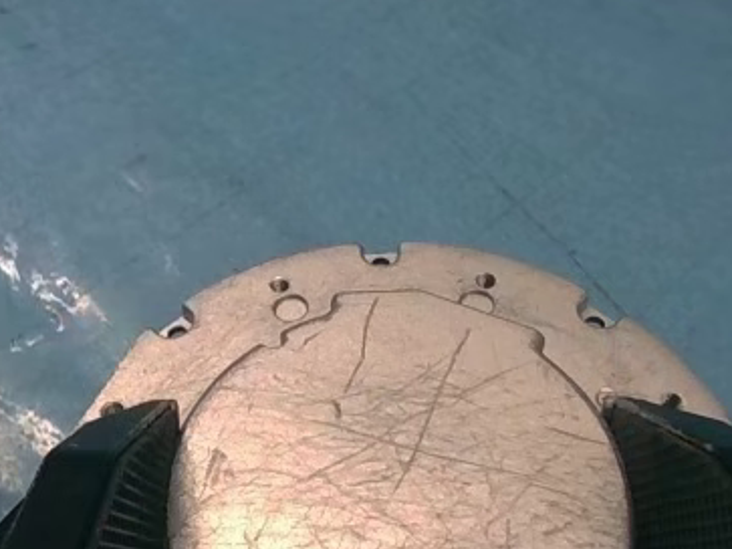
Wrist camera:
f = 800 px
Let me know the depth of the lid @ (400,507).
~9.3 centimeters
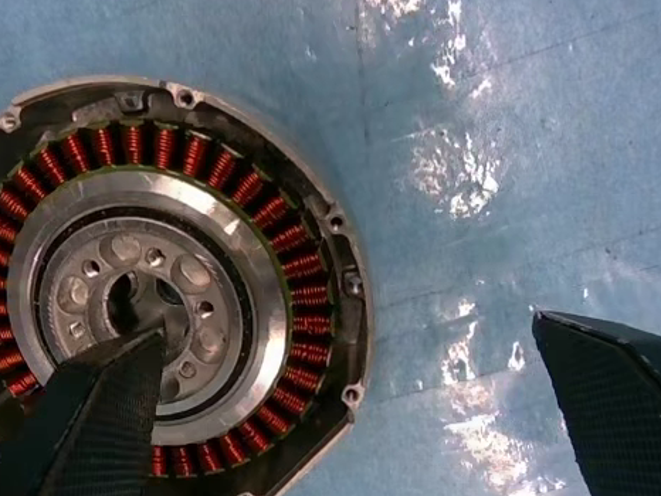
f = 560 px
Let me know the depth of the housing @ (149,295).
~11.6 centimeters
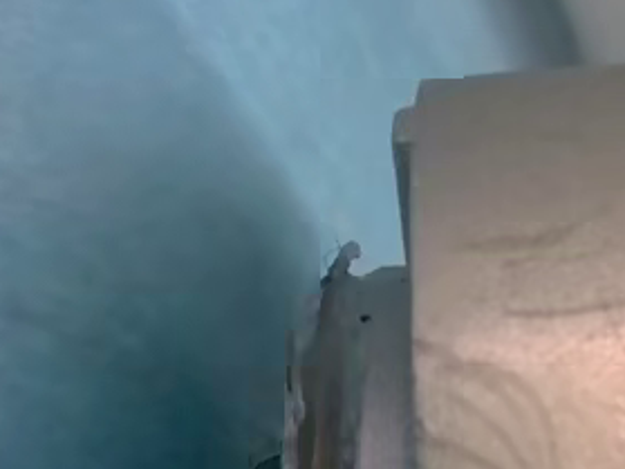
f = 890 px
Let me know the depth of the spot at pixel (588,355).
~6.0 centimeters
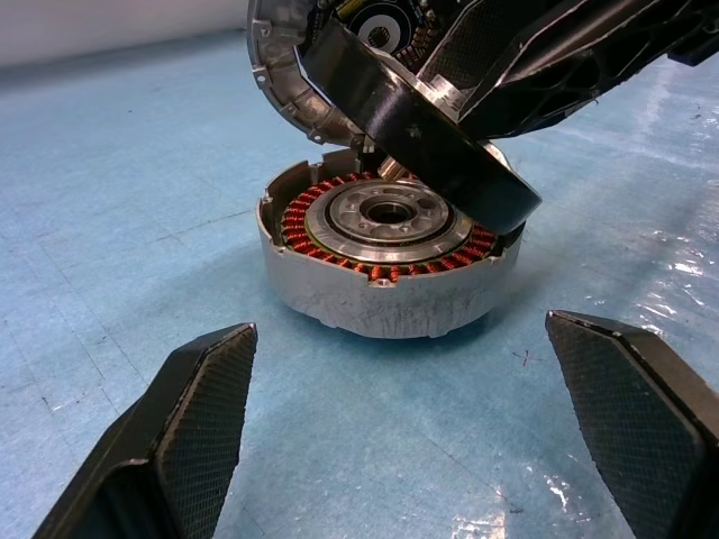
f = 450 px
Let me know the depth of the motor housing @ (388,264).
~13.9 centimeters
